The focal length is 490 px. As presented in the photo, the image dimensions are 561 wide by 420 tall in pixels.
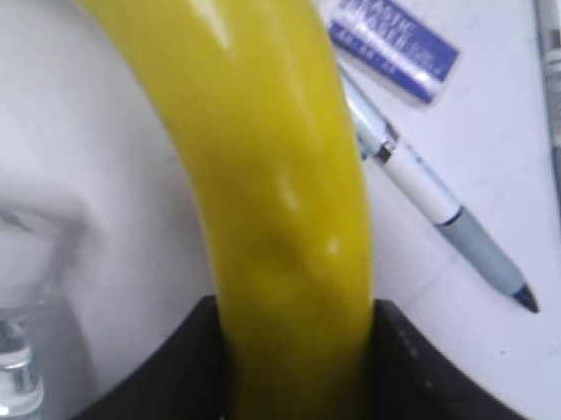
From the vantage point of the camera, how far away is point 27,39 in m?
0.14

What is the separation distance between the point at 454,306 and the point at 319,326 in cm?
11.0

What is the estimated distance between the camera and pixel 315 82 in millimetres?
85

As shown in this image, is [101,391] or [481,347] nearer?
[101,391]

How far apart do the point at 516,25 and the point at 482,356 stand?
0.405ft

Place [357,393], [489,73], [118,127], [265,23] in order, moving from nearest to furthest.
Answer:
1. [265,23]
2. [357,393]
3. [118,127]
4. [489,73]

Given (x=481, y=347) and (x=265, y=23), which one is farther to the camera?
(x=481, y=347)

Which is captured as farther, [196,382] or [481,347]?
[481,347]

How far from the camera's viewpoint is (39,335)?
0.491 ft

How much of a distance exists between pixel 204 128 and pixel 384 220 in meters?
0.10

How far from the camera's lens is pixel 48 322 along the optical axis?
0.15 metres

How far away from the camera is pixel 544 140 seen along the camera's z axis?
18.4cm

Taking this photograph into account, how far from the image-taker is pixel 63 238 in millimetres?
147

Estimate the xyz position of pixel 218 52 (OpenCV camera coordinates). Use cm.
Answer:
(-1.0, -2.5, 7.9)

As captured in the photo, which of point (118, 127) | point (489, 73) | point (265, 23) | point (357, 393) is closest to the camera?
point (265, 23)

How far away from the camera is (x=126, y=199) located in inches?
5.90

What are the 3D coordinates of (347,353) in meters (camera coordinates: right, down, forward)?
(0.013, 0.028, 0.096)

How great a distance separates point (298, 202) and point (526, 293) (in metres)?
0.14

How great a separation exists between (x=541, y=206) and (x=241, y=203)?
0.15m

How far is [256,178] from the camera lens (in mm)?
84

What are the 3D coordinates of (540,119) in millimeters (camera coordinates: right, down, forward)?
(96, -34, 182)

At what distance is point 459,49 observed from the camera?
6.68 inches

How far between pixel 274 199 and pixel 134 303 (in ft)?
0.29
